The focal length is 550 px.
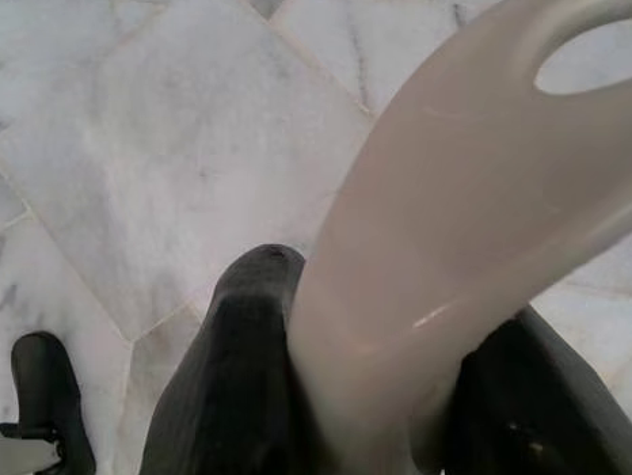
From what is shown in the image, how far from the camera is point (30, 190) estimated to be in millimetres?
663

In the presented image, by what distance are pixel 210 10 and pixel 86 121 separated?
213 millimetres

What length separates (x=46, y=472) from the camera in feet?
1.896

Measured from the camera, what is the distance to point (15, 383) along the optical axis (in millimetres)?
627

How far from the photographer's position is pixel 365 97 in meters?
0.669

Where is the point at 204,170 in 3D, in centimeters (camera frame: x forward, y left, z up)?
(66.7, 13.9, 8.4)

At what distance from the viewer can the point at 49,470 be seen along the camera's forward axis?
0.578 metres

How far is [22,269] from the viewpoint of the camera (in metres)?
0.661

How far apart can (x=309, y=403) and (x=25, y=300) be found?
70.0 cm

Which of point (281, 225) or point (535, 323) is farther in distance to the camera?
point (281, 225)

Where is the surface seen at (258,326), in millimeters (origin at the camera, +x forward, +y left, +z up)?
(64, 7, -10)

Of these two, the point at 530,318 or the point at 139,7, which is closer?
the point at 530,318

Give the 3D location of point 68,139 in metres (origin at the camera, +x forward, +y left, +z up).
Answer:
(0.665, 0.314, 0.125)

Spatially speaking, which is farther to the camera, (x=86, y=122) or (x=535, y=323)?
(x=86, y=122)

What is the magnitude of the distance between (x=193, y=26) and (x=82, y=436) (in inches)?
20.19

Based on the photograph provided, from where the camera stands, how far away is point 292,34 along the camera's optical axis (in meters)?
0.670

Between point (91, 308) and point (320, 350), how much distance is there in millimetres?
660

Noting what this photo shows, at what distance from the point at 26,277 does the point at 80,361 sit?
0.126 meters

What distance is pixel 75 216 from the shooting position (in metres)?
0.662

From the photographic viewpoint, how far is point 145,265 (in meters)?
0.660

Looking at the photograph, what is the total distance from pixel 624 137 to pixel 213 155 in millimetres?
633
